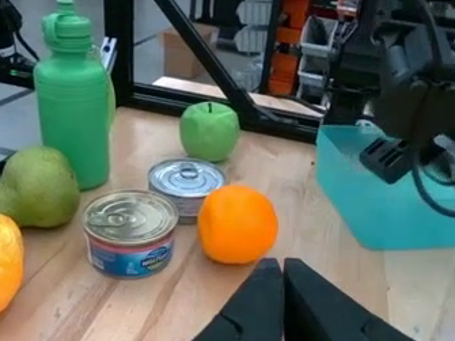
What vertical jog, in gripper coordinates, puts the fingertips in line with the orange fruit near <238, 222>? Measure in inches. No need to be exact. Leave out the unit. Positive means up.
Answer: -4
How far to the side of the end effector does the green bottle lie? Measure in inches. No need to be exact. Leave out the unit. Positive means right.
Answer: -7
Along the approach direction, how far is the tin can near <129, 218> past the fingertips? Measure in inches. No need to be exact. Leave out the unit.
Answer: 11
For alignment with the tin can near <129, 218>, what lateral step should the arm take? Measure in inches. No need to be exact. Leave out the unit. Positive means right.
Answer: -4
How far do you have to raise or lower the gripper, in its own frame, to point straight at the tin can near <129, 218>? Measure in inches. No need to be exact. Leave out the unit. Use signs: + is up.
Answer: -4
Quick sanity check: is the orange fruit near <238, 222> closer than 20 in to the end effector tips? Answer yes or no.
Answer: Yes.
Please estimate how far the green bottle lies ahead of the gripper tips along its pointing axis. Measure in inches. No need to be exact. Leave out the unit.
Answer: 14
